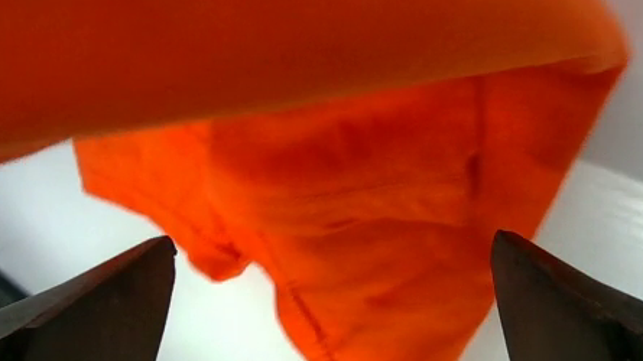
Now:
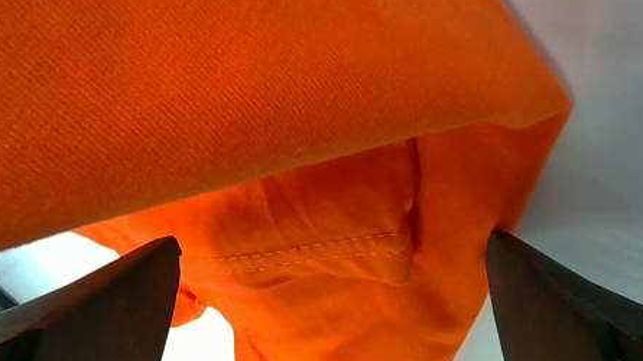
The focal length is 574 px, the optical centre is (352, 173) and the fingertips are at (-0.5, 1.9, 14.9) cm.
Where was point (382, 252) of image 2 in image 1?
[448, 193]
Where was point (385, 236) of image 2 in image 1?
[452, 178]
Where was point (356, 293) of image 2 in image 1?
[412, 237]
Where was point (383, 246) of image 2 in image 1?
[450, 187]
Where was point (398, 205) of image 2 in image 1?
[464, 149]
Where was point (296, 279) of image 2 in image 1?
[359, 221]
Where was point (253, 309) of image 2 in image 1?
[307, 256]
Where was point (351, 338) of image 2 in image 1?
[405, 281]
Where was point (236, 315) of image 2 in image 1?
[285, 265]
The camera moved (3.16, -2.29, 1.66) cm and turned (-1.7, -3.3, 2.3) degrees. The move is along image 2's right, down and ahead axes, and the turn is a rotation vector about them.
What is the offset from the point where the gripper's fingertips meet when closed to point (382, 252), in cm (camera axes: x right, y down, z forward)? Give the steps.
In image 1: (448, 193)
Lens distortion: small
Without the rotation = (448, 193) rotated by (1.7, 3.3, -2.3) degrees = (483, 172)
Disparity in x = 483 - 382 = 101 px
Pixels from centre = 483 - 352 = 131 px
Depth = (focal length * move right - pixels from centre * move ahead) / disparity = (574 * 3.16 - 131 * 1.66) / 101 = (1813.84 - 217.46) / 101 = 1596.38 / 101 = 15.8 cm
Right of the camera = (x - centre x) * depth / focal length = (382 - 352) * 15.8 / 574 = 0.8 cm
Down from the camera = (y - centre y) * depth / focal length = (252 - 173) * 15.8 / 574 = 2.2 cm
Offset = (right, down, depth) - fingertips = (0.8, 2.2, 15.8) - (-0.5, 1.9, 14.9) = (1.3, 0.3, 0.9) cm
Is that point where the fingertips would close? yes
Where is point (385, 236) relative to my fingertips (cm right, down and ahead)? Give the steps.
In image 1: (452, 178)
Lens distortion: small
Without the rotation = (452, 178) rotated by (1.7, 3.3, -2.3) degrees = (486, 156)
Disparity in x = 486 - 385 = 101 px
Pixels from centre = 486 - 352 = 134 px
Depth = (focal length * move right - pixels from centre * move ahead) / disparity = (574 * 3.16 - 134 * 1.66) / 101 = (1813.84 - 222.44) / 101 = 1591.4 / 101 = 15.8 cm
Right of the camera = (x - centre x) * depth / focal length = (385 - 352) * 15.8 / 574 = 0.9 cm
Down from the camera = (y - centre y) * depth / focal length = (236 - 173) * 15.8 / 574 = 1.7 cm
Offset = (right, down, depth) - fingertips = (0.9, 1.7, 15.8) - (-0.5, 1.9, 14.9) = (1.4, -0.2, 0.9) cm
Is that point where the fingertips would close? maybe
